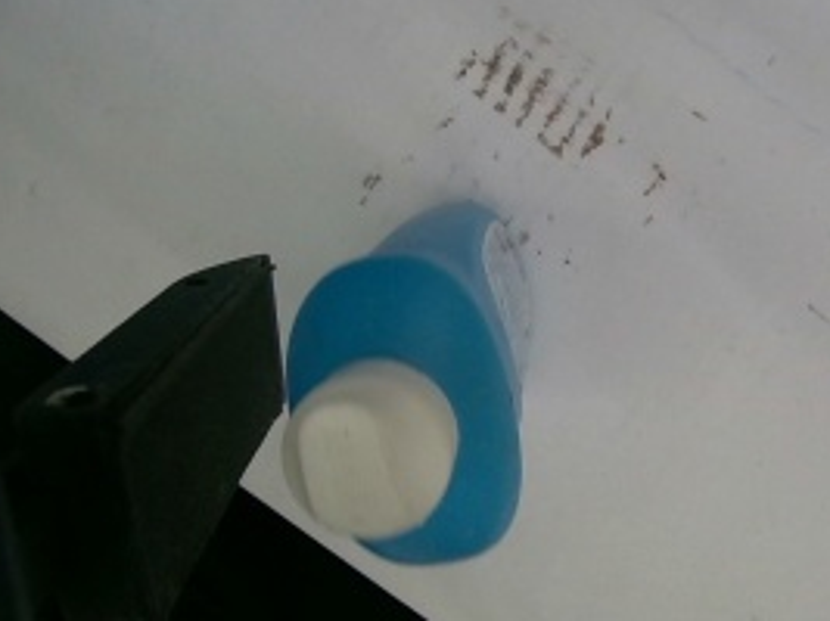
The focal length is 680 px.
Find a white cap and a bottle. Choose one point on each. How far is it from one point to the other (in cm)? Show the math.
White cap: pixel (371, 442), depth ~ 11.8 cm
Bottle: pixel (411, 333), depth ~ 14.6 cm
Difference across the image ~ 1.6 cm
Depth difference = 14.6 - 11.8 = 2.8 cm
Total distance = sqrt(difference across the image**2 + depth difference**2) = sqrt(1.6**2 + 2.8**2) = 3.2 cm
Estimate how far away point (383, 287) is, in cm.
15.3
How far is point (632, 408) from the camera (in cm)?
32.0
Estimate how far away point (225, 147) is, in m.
0.315
